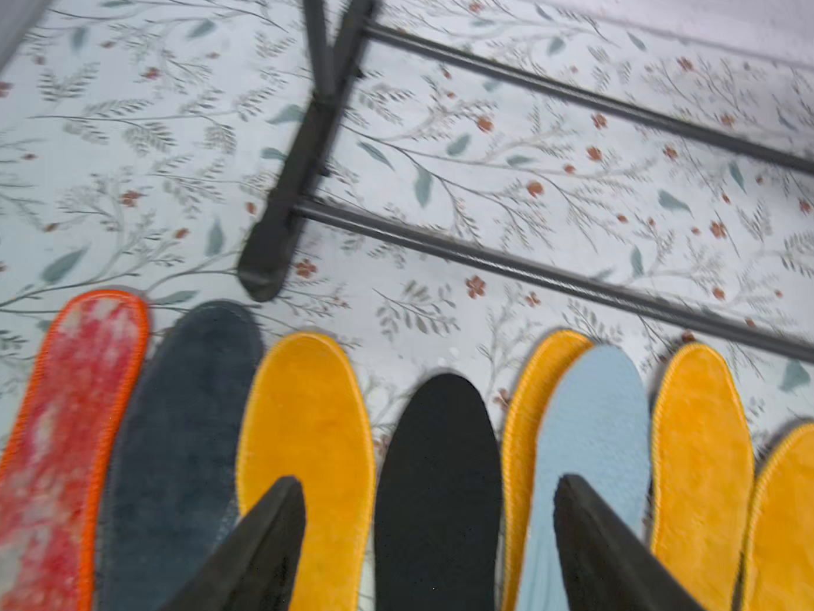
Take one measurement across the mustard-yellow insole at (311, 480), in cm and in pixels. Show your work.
Physical span ≈ 7.8 cm
Endpoints: (235, 480), (373, 480)
Apparent span = 373 - 235 = 138 px
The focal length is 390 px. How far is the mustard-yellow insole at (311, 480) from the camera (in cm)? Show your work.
Distance from the camera = focal length * physical span / apparent span = 390 * 7.8 / 138 = 22.0 cm
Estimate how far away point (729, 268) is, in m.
0.33
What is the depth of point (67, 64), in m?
0.33
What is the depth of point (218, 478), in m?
0.23
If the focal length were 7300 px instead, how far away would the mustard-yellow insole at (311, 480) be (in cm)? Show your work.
Distance from the camera = focal length * physical span / apparent span = 7300 * 7.8 / 138 = 412.6 cm
